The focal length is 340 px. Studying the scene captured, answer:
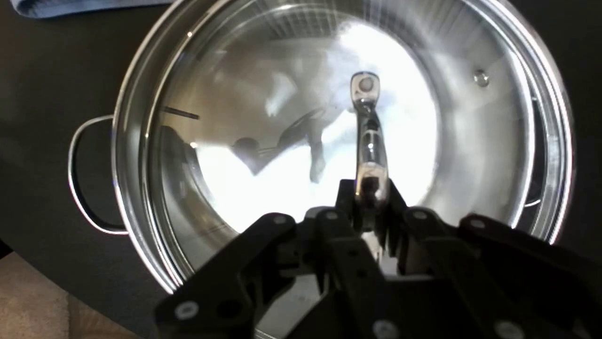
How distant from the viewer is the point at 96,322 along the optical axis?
3.787ft

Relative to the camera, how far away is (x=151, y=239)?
0.20 m

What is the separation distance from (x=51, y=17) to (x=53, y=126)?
8.7cm

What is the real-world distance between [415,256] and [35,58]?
1.064ft

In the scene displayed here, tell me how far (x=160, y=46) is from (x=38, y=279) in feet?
4.16

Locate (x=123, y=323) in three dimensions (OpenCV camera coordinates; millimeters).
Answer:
(-175, 149, 337)

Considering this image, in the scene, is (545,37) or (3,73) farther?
(545,37)

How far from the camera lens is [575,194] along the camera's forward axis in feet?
1.13

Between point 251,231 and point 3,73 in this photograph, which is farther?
point 3,73

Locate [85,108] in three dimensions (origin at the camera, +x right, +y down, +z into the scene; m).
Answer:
(-0.183, -0.053, 0.290)

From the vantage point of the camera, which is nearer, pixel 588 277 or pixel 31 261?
pixel 588 277

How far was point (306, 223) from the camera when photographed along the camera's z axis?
0.12 m

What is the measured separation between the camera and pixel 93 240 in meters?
0.32

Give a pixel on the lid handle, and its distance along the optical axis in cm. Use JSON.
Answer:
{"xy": [369, 132], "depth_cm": 16.3}

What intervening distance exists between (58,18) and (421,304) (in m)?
0.33

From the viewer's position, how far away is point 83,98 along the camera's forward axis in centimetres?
28.8

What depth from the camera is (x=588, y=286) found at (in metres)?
0.09

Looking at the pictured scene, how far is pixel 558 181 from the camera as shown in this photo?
18.7cm
